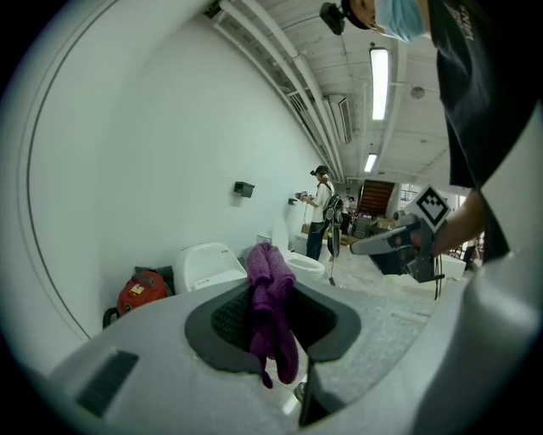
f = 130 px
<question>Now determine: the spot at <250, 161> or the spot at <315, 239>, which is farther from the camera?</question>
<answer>spot at <315, 239></answer>
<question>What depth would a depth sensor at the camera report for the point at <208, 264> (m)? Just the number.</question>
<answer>0.72</answer>
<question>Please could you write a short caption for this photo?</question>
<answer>A purple cloth at a gripper's fingers in a white-walled room.</answer>
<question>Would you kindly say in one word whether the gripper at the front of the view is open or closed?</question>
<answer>Closed</answer>
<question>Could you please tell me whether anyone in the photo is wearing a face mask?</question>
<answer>Yes, someone is.</answer>
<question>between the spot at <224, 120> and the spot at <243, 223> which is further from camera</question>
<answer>spot at <243, 223></answer>
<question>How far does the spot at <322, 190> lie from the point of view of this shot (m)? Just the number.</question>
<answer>1.65</answer>
